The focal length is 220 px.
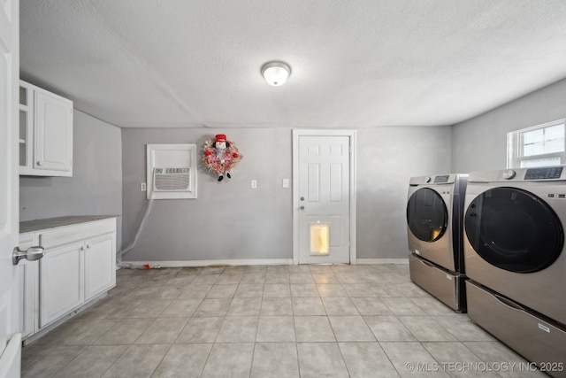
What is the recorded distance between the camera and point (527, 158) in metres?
2.21

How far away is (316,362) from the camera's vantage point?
4.66 feet

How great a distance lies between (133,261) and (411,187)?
383 cm

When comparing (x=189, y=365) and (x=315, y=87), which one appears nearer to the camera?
(x=189, y=365)

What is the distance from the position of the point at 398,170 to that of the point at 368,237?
3.61 ft

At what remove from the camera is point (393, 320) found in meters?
1.85

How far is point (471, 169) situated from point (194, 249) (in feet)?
13.0

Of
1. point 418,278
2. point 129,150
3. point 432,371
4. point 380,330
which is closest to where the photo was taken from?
point 432,371

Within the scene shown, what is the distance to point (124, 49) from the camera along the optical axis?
145 centimetres

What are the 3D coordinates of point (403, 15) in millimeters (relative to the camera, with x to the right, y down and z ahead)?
(661, -949, 1179)

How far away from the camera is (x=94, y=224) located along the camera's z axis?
204 centimetres

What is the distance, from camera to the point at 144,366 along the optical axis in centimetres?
140

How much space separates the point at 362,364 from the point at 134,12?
2496 mm

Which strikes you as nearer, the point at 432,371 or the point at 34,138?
the point at 432,371

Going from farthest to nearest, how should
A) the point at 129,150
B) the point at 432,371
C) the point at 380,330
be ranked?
the point at 129,150
the point at 380,330
the point at 432,371

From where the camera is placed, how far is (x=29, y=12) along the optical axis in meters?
1.16

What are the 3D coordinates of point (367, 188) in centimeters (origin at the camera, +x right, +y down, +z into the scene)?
(126, -1, 322)

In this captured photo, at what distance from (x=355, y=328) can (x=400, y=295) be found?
83 centimetres

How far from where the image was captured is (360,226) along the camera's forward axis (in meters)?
3.22

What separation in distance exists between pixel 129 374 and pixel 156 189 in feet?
7.47

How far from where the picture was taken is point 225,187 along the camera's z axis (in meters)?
3.18

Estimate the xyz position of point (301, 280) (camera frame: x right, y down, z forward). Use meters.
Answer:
(0.22, 1.12, 2.65)

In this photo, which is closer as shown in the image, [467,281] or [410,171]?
[467,281]
